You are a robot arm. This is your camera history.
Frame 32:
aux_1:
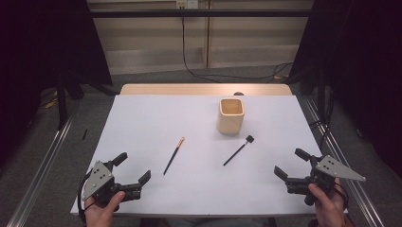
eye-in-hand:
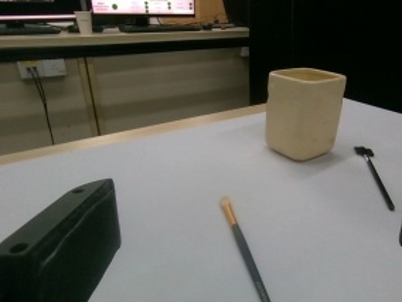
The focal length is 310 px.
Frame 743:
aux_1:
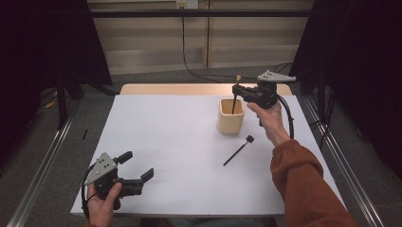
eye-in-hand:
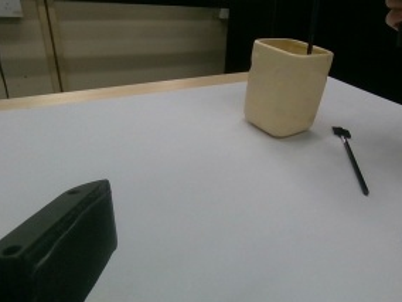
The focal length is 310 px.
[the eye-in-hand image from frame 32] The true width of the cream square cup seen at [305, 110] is 9.7 cm.
